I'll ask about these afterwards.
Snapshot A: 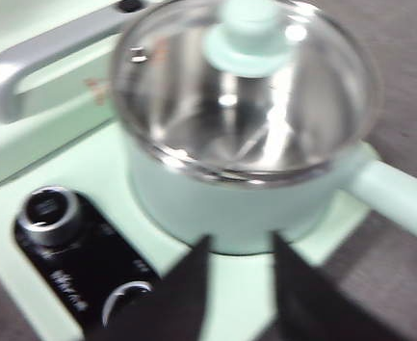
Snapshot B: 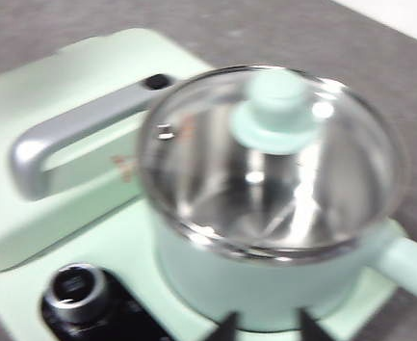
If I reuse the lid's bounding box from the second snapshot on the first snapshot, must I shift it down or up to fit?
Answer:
Up.
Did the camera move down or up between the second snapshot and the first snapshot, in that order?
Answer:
Down.
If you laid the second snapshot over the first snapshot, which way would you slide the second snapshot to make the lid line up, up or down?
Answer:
Up.
